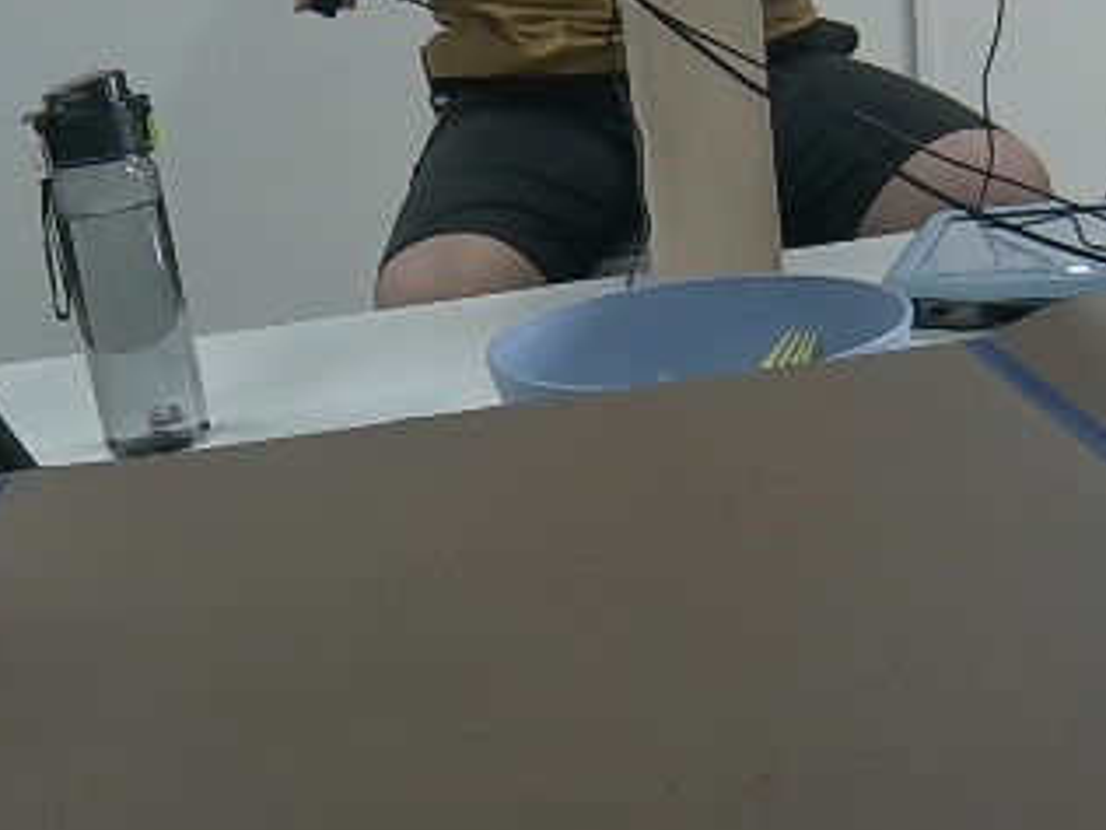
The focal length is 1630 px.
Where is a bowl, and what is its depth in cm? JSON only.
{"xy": [698, 327], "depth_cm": 83.5}
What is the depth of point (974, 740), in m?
0.37
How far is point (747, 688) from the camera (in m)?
0.41
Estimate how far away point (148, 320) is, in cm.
100.2
